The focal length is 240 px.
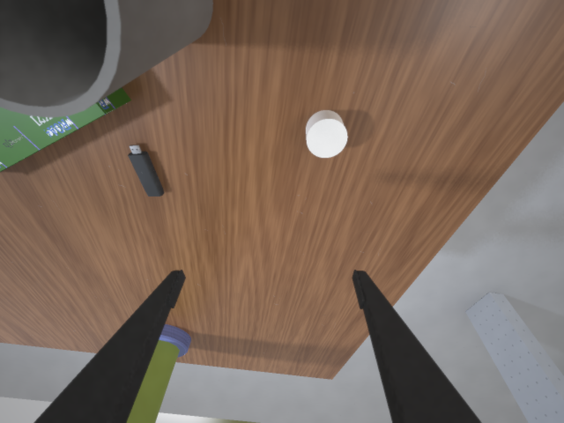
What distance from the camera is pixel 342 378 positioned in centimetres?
220.3

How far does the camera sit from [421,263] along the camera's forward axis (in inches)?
10.74

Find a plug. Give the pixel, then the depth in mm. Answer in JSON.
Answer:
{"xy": [145, 171], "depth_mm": 206}

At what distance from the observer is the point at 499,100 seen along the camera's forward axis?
166 millimetres

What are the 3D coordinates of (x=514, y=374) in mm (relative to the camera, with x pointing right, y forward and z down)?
(1063, 1113, 749)

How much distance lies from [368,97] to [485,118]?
0.086 meters

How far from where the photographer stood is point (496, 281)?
4.067ft

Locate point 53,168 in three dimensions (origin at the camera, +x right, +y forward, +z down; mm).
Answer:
(-205, 218, -38)

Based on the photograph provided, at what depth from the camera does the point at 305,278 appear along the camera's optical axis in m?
0.302

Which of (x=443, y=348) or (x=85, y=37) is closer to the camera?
(x=85, y=37)

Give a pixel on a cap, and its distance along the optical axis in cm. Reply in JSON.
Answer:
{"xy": [325, 134], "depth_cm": 16.7}

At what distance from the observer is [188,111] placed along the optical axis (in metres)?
0.181

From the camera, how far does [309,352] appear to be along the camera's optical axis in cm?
43.5

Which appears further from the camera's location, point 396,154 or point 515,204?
point 515,204

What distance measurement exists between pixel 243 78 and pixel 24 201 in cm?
25.9

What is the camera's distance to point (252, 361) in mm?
477

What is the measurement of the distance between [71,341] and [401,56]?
2.158 ft

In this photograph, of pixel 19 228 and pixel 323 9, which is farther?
pixel 19 228

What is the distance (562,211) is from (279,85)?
135.7 cm
